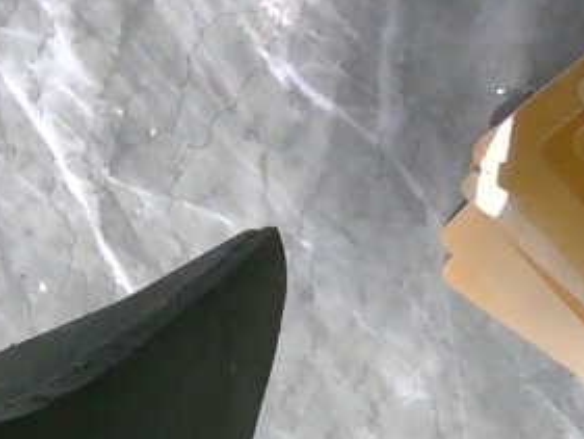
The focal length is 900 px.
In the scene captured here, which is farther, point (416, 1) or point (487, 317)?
point (487, 317)

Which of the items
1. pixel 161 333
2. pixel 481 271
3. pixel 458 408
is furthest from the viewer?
pixel 458 408

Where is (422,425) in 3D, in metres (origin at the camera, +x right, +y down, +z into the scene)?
(0.028, 0.044, 0.194)

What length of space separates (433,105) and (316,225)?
3.6cm

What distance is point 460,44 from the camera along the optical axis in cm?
15.2

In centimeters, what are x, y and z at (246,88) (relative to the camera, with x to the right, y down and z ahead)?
(-0.8, -2.5, 17.4)

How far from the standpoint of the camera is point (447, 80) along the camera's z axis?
15.6cm

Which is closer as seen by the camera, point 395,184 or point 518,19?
point 518,19

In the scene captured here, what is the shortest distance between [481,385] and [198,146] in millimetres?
74

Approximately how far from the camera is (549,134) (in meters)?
0.14

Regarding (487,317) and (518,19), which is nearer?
(518,19)

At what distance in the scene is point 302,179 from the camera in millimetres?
178

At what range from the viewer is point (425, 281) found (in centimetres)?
17.7

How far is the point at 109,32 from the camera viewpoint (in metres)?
0.18

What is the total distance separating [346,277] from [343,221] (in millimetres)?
13

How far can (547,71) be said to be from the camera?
14.8 centimetres

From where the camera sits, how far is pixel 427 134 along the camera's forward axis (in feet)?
0.53

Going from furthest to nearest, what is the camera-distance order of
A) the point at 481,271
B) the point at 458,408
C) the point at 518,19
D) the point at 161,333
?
the point at 458,408
the point at 481,271
the point at 518,19
the point at 161,333

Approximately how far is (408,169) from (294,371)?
0.06 metres

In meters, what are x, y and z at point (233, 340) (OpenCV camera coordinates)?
(-0.007, 0.016, 0.130)

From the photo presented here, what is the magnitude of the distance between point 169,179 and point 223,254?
59mm

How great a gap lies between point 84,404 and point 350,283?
9.9 centimetres

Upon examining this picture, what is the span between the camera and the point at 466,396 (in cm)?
18.6
